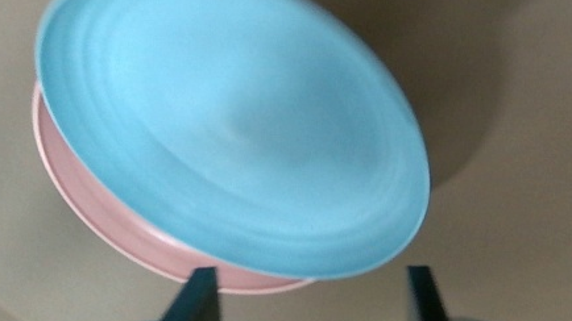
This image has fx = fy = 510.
- What is the distance between the camera and the blue plate near (219, 101)? Answer in cm. Round it.
= 27
- Set the gripper width for the blue plate near (219, 101): how wide is it? Answer in cm. Round it.
= 20
- Compute the norm of the vector from the pink plate near (114, 222) to the blue plate near (219, 101). Answer in cm. Round it.
= 14
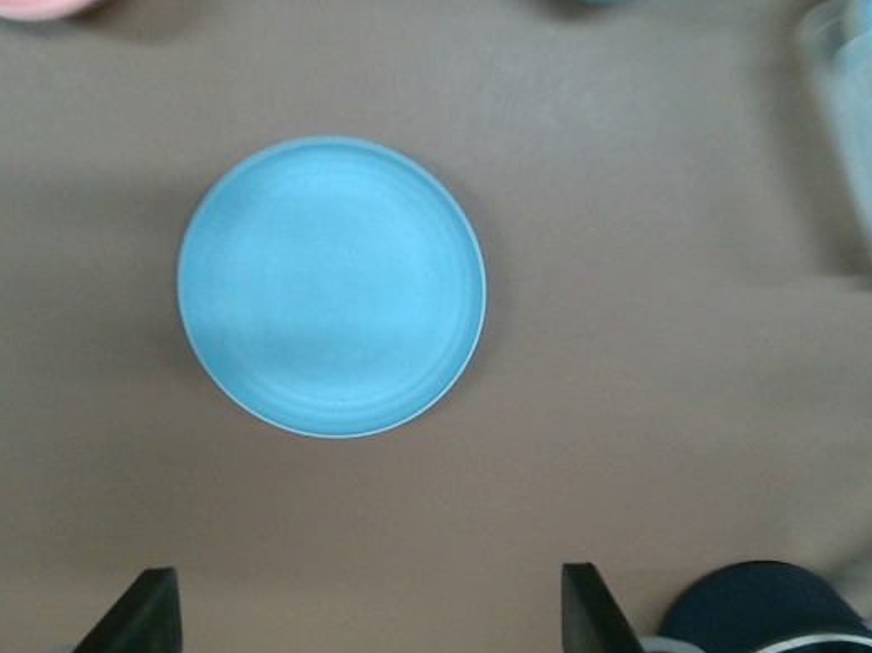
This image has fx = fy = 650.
- What is the distance between the camera and the blue plate? Answer in cm. Round it.
= 44
